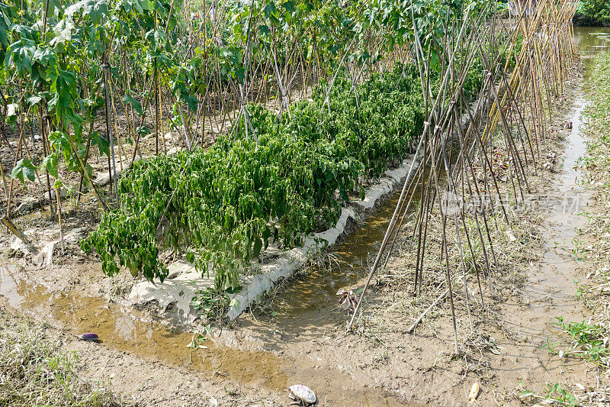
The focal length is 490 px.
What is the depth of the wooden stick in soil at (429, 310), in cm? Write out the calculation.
Edges: (448, 288), (406, 333)
Physical size: about 39.7 cm
Size in the image = sqrt((448 - 406)^2 + (333 - 288)^2) = 62 px
Depth = focal length * physical size / size in the image = 490 * 39.7 / 62 = 313.8 cm
